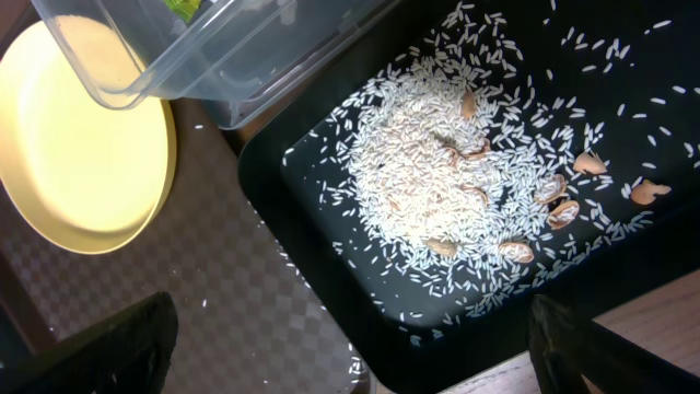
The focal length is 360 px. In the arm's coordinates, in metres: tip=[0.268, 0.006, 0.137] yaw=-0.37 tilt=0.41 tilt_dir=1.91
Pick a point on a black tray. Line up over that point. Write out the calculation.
Black tray: pixel (628, 268)
Where the gripper would land: (407, 223)
Error right in the image ≈ 0.119 m
Error up in the image ≈ -0.014 m
Image right, in the arm's axes = (cos(yaw), sin(yaw)) = (cos(-0.37), sin(-0.37)) = (0.932, -0.362)
Image up, in the arm's axes = (-sin(yaw), cos(yaw)) = (0.362, 0.932)
Move = error right × image right + error up × image up = 0.119 × (0.932, -0.362) + (-0.014) × (0.362, 0.932) = (0.106, -0.056) m
Target = tip + move = (0.268, 0.006) + (0.106, -0.056) = (0.374, -0.050) m
Distance to move = √(0.106² + (-0.056)²) = 0.120 m
Lined up already (within 0.02 m)? 0.120 ≥ 0.02, so no
